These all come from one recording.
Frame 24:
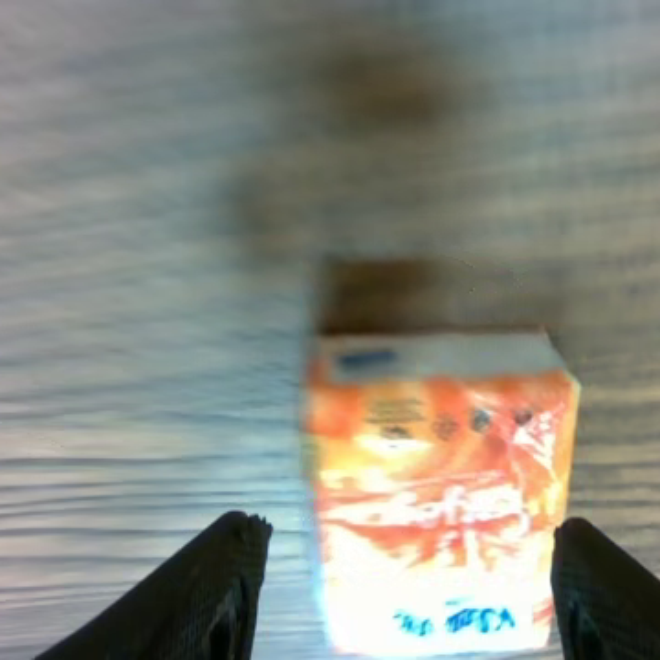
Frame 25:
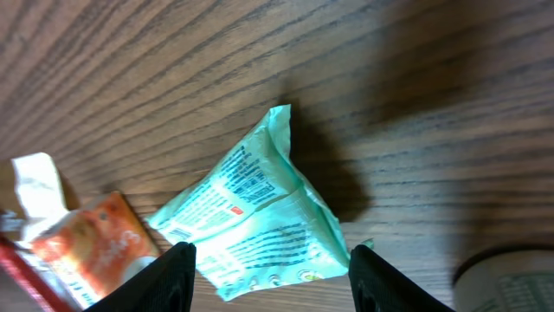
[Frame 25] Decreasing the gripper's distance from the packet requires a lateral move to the left.
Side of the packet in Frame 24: right.
